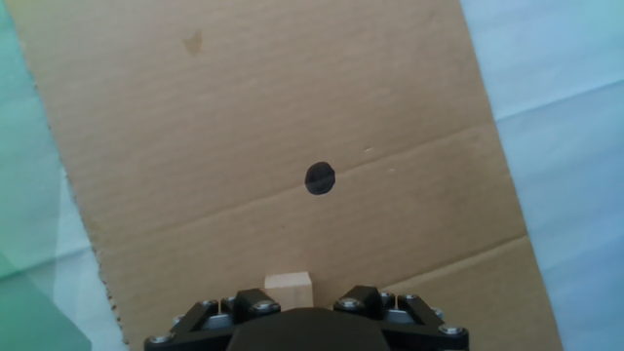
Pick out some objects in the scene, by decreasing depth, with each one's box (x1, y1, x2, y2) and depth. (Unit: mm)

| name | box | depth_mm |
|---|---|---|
| brown cardboard sheet | [6, 0, 561, 351] | 292 |
| wooden block | [264, 272, 313, 311] | 278 |

